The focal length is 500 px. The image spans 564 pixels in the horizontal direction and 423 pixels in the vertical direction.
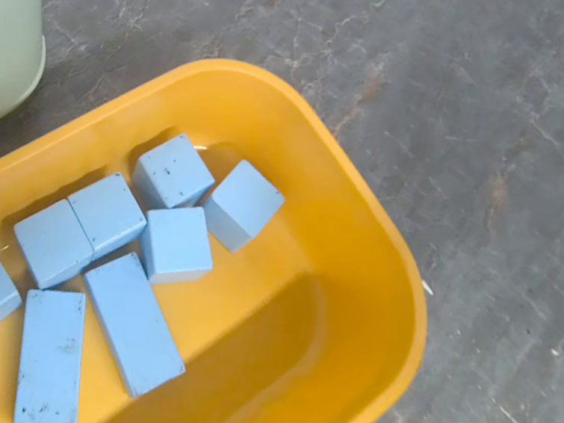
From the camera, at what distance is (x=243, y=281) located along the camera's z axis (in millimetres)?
286

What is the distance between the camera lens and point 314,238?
293 millimetres

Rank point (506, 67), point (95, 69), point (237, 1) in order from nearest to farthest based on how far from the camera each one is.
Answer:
1. point (95, 69)
2. point (237, 1)
3. point (506, 67)

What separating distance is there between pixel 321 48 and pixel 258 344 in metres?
0.191

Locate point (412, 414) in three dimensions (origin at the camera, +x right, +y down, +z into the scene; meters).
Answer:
(0.064, 0.102, 0.310)

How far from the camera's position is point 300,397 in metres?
0.263

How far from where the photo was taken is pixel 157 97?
0.233m

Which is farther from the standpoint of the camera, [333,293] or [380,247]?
[333,293]

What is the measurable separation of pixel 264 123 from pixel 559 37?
0.280 metres

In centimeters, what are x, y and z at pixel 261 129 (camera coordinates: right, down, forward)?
(-1.3, -4.1, 27.7)

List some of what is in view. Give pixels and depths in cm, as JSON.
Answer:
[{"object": "yellow tray", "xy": [382, 224], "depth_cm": 26.1}]

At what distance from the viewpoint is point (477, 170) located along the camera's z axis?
14.94 inches

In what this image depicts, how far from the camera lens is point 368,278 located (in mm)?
278

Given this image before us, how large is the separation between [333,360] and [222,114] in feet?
0.431

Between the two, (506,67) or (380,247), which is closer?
(380,247)

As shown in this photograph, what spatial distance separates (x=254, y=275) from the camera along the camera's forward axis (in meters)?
0.289

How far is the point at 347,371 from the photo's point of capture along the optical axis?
260 mm

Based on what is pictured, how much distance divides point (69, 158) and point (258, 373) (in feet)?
0.469
